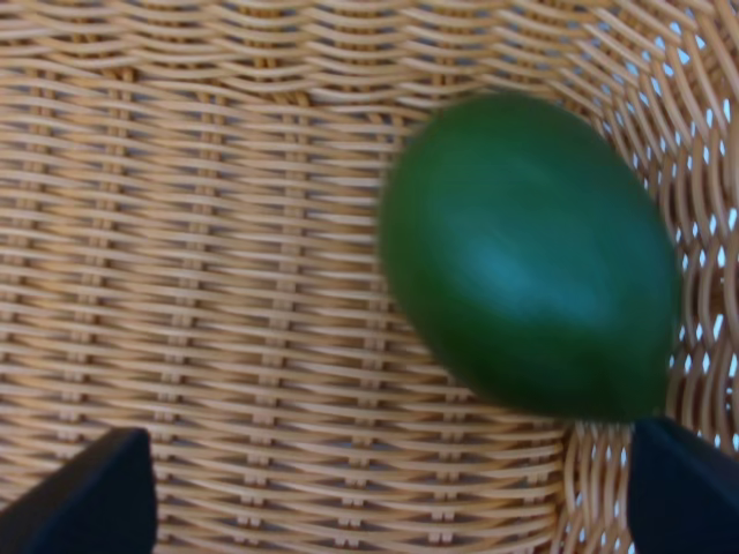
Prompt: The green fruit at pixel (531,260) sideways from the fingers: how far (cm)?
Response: 2.8 cm right

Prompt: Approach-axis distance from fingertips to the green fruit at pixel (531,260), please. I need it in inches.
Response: 1.3 in

